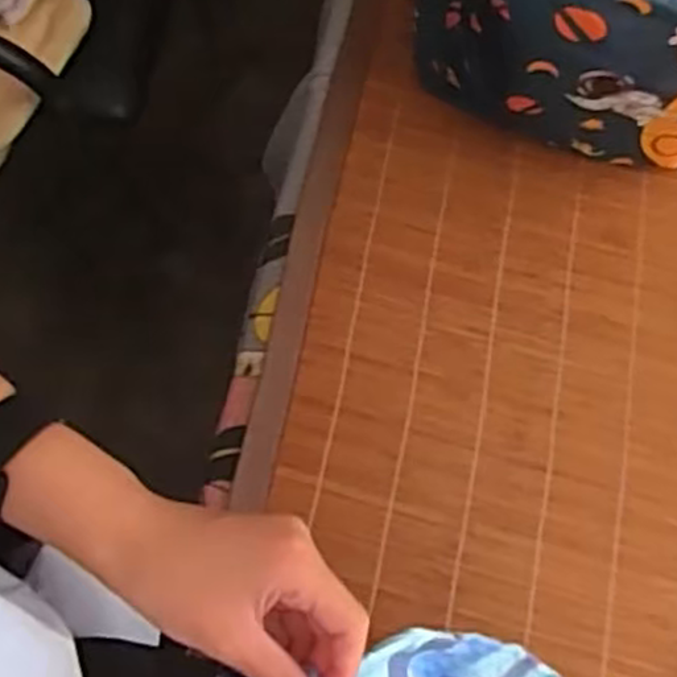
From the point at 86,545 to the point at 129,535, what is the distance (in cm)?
2.0

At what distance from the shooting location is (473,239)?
0.958m

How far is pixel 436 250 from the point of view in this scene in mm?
950

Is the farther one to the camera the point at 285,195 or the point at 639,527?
the point at 285,195

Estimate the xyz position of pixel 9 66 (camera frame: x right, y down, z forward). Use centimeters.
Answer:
(-37.2, -31.0, 102.8)

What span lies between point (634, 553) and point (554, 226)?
336 millimetres

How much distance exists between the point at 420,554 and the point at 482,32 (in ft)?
1.604

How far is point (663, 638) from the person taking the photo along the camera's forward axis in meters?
0.854

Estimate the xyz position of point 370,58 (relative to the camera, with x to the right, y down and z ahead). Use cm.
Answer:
(3.7, -32.1, 102.0)

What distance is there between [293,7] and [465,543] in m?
1.060

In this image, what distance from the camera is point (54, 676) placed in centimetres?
38.4

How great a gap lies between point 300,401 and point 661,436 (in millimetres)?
355

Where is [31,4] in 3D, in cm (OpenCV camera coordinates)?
(-37.2, -40.7, 109.1)

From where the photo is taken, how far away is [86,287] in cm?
156.5

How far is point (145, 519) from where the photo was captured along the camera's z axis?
423mm

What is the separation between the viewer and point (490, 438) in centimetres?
90.0

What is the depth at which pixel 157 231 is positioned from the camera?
1.561 meters

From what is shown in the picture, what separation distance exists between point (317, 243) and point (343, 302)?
0.233ft

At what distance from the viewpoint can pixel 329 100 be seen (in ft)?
3.347
